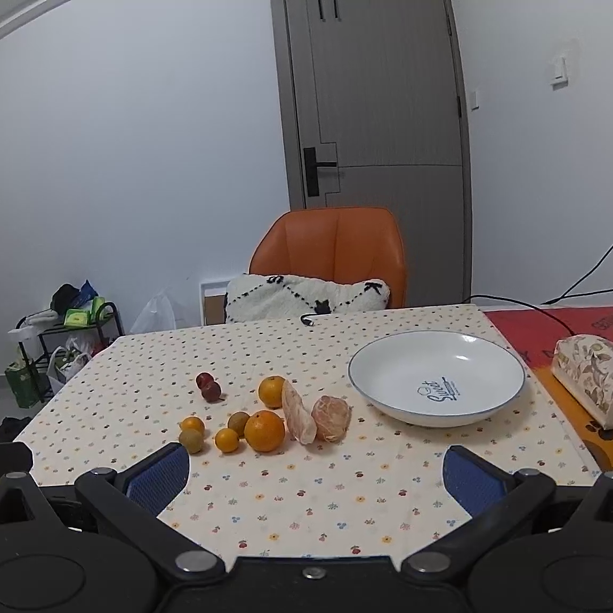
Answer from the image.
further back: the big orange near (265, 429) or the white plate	white plate
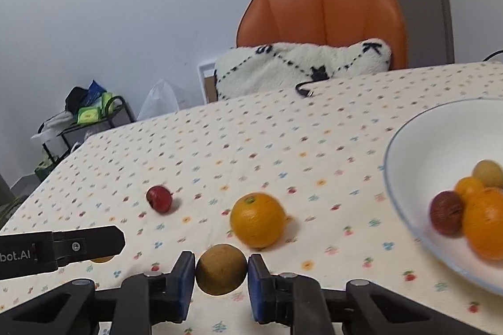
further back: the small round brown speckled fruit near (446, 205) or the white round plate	white round plate
